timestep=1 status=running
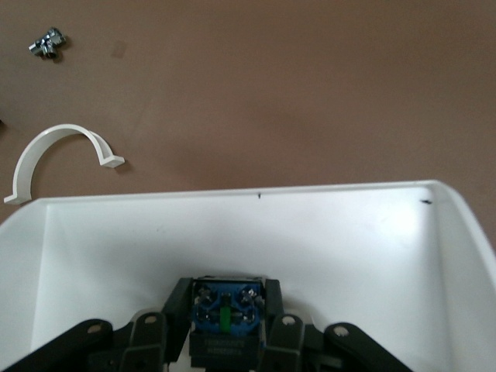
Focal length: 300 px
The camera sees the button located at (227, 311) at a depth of 12.4 cm.
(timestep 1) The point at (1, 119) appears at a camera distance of 51.6 cm.
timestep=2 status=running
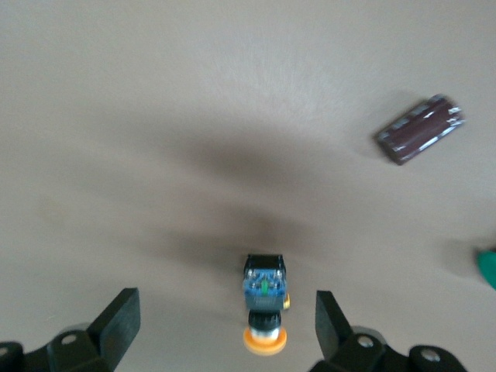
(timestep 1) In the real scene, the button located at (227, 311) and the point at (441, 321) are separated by 11.1 cm, point to point.
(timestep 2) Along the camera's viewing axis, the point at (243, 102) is 24.0 cm out.
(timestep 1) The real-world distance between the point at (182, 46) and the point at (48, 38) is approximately 24.9 cm.
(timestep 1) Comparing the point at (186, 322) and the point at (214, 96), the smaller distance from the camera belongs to the point at (186, 322).
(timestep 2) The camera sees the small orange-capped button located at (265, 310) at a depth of 25.8 cm.
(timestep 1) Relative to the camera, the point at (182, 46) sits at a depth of 46.2 cm.
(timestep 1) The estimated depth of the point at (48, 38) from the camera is 51.1 cm.
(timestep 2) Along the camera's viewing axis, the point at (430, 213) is 25.4 cm out.
